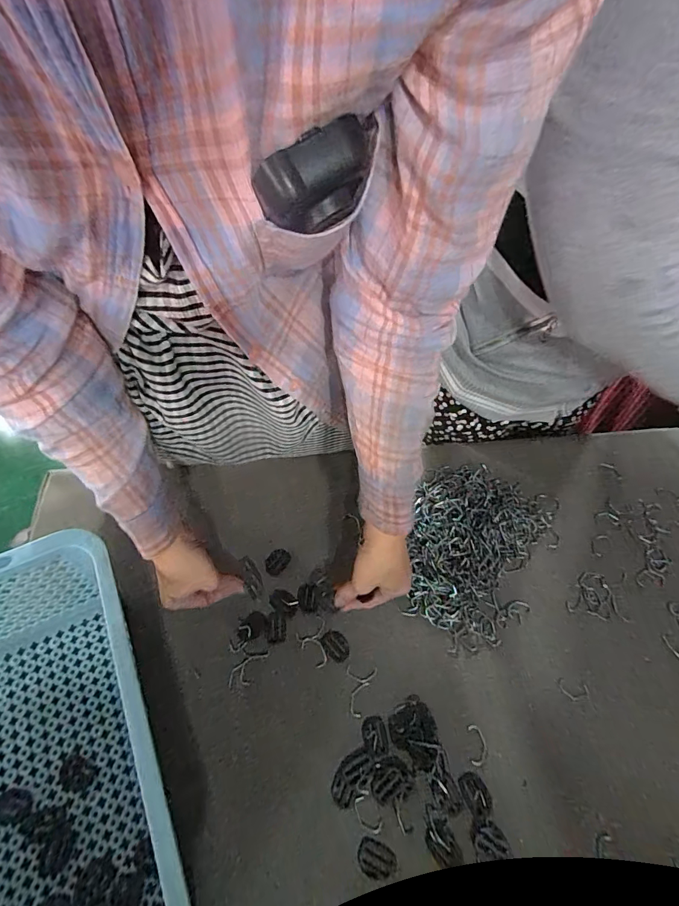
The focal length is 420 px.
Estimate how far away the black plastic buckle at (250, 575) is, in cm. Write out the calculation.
Opposite edges: (245, 556), (258, 599)
True span ≈ 5.6 cm
Span in the image = √((258 − 245)² + (599 − 556)²) = 45 px
Distance from the camera = focal length × true span ÷ span in the image = 420 × 5.6 ÷ 45 = 52.3 cm
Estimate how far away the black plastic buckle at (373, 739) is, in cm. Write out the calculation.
Opposite edges: (370, 715), (377, 758)
True span ≈ 4.5 cm
Span in the image = √((377 − 370)² + (758 − 715)²) = 44 px
Distance from the camera = focal length × true span ÷ span in the image = 420 × 4.5 ÷ 44 = 43.0 cm
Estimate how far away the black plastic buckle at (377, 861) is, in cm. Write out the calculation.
Opposite edges: (375, 838), (375, 881)
True span ≈ 3.9 cm
Span in the image = 881 − 838 = 43 px
Distance from the camera = focal length × true span ÷ span in the image = 420 × 3.9 ÷ 43 = 38.1 cm
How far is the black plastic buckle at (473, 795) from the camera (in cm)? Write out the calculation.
Opposite edges: (464, 772), (487, 817)
True span ≈ 5.0 cm
Span in the image = √((487 − 464)² + (817 − 772)²) = 51 px
Distance from the camera = focal length × true span ÷ span in the image = 420 × 5.0 ÷ 51 = 41.2 cm
